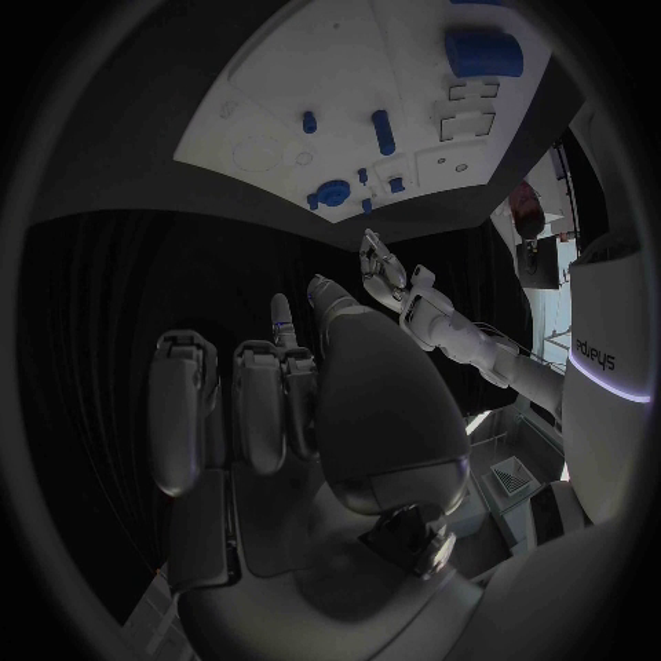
Looking through the camera, pixel [441, 221] is about 53 cm away.
Between pixel [354, 236] and pixel [299, 227], the one that comes first in depth is pixel [299, 227].
As for pixel [463, 378] and pixel [259, 212], the farther away is pixel [463, 378].
Relative to the camera, pixel [419, 176] sits at a depth of 26 cm.
The z-distance from the camera to pixel [229, 198] is 26 cm.
A straight line from pixel [354, 236] to pixel [419, 176] would be 39 cm long.
Between pixel [229, 198] and pixel [463, 378], the distance is 145 cm.
